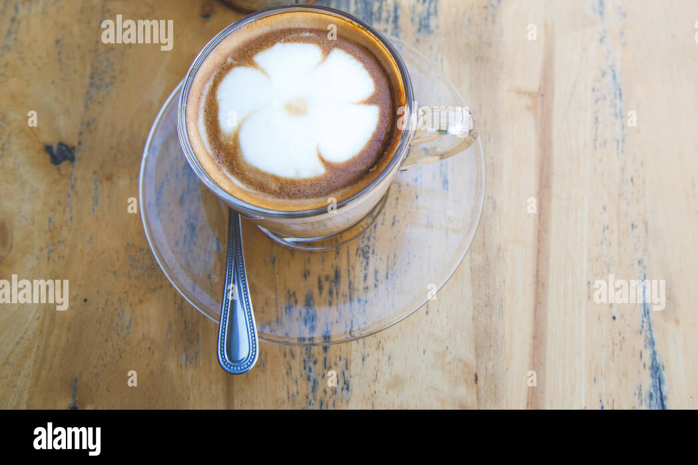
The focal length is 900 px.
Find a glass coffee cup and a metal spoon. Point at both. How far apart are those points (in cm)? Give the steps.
Glass coffee cup: pixel (367, 200), depth ≈ 34.4 cm
Metal spoon: pixel (237, 309), depth ≈ 35.7 cm
Difference in the image plane ≈ 6.9 cm
Depth difference = 35.7 - 34.4 = 1.3 cm
Straight-line distance = √(difference in the image plane² + depth difference²) = √(6.9² + 1.3²) = 7.0 cm
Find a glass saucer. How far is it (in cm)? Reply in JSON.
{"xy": [331, 274], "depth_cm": 37.7}
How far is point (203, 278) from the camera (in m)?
0.368
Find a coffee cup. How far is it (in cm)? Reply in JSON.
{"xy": [308, 122], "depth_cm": 34.9}
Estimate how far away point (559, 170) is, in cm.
40.4
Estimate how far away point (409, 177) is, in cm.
39.1
